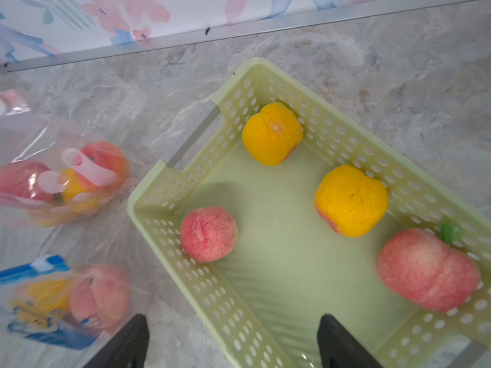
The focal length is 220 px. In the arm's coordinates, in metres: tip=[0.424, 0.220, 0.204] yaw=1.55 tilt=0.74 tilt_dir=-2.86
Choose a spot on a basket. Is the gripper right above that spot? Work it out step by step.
Basket: pixel (296, 272)
Where the gripper would land: (277, 282)
Offset right in the image ≈ 0.024 m
Offset up in the image ≈ 0.011 m
Image right, in the arm's axes = (cos(yaw), sin(yaw)) = (cos(1.55), sin(1.55)) = (0.021, 1.000)
Image up, in the arm's axes = (-sin(yaw), cos(yaw)) = (-1.000, 0.021)
Move = offset right × image right + offset up × image up = 0.024 × (0.021, 1.000) + 0.011 × (-1.000, 0.021) = (-0.010, 0.024) m
New position = tip + move = (0.424, 0.220) + (-0.010, 0.024) = (0.414, 0.244) m
Length of the move = √((-0.010)² + 0.024²) = 0.026 m
Lined up (within 0.02 m)? 0.026 ≥ 0.02, so no
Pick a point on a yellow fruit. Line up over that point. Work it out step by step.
Yellow fruit: pixel (272, 133)
Where the gripper would land: (277, 282)
Offset right in the image ≈ 0.006 m (measured parallel to the ground, though from here the point appears left of the landing spot)
Offset up in the image ≈ 0.152 m
Image right, in the arm's axes = (cos(yaw), sin(yaw)) = (cos(1.55), sin(1.55)) = (0.021, 1.000)
Image up, in the arm's axes = (-sin(yaw), cos(yaw)) = (-1.000, 0.021)
Move = offset right × image right + offset up × image up = 0.006 × (0.021, 1.000) + 0.152 × (-1.000, 0.021) = (-0.152, 0.009) m
New position = tip + move = (0.424, 0.220) + (-0.152, 0.009) = (0.272, 0.229) m
Length of the move = √((-0.152)² + 0.009²) = 0.152 m
Lined up to begin with (within 0.02 m)? 0.152 ≥ 0.02, so no
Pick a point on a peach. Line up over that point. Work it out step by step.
Peach: pixel (425, 271)
Where the gripper would land: (277, 282)
Offset right in the image ≈ 0.134 m
Offset up in the image ≈ 0.018 m
Image right, in the arm's axes = (cos(yaw), sin(yaw)) = (cos(1.55), sin(1.55)) = (0.021, 1.000)
Image up, in the arm's axes = (-sin(yaw), cos(yaw)) = (-1.000, 0.021)
Move = offset right × image right + offset up × image up = 0.134 × (0.021, 1.000) + 0.018 × (-1.000, 0.021) = (-0.015, 0.134) m
New position = tip + move = (0.424, 0.220) + (-0.015, 0.134) = (0.409, 0.354) m
Length of the move = √((-0.015)² + 0.134²) = 0.135 m
Lined up to begin with (within 0.02 m)? 0.135 ≥ 0.02, so no
